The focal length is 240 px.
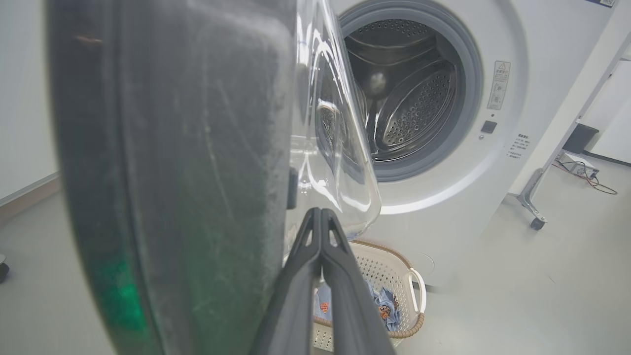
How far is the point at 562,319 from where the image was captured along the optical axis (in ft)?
2.165

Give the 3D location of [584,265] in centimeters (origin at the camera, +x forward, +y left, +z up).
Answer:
(88.4, -104.8, -29.3)

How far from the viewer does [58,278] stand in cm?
53.1

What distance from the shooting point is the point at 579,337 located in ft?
2.013

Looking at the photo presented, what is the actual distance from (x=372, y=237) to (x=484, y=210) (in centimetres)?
25.2

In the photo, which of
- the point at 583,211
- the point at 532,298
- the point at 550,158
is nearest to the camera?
the point at 532,298

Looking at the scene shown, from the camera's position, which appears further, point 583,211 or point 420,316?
point 583,211

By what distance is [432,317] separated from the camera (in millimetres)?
613

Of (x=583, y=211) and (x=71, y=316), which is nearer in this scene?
(x=71, y=316)

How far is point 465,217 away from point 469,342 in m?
0.311

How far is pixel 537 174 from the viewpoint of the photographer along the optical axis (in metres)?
1.078

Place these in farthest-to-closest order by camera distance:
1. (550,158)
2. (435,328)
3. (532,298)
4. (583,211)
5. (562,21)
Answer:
1. (583,211)
2. (550,158)
3. (532,298)
4. (435,328)
5. (562,21)

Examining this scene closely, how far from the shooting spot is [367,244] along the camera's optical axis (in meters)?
0.602

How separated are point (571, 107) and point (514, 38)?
0.913 meters

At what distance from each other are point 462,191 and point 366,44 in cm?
35.1

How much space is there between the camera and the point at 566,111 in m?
0.931

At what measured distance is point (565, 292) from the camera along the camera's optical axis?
75.3cm

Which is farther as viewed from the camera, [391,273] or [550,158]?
[550,158]

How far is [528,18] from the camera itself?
340mm

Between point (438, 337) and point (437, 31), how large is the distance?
0.647 meters

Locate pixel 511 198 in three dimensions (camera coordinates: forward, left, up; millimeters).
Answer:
(1264, -1049, -45)

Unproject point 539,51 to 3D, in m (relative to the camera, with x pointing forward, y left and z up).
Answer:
(0.362, -0.353, 0.219)

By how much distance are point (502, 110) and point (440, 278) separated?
43.9 centimetres
